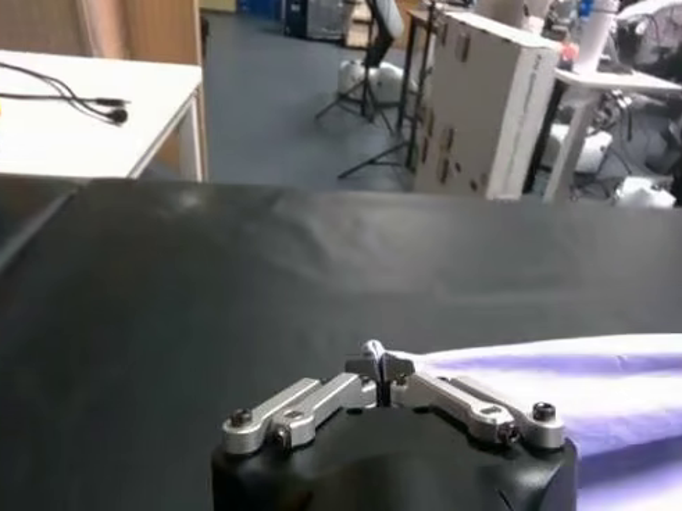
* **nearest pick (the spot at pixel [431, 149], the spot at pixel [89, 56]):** the spot at pixel [89, 56]
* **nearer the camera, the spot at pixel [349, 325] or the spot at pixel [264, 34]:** the spot at pixel [349, 325]
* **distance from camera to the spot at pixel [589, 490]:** 9 inches
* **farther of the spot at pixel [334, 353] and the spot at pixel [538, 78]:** the spot at pixel [538, 78]
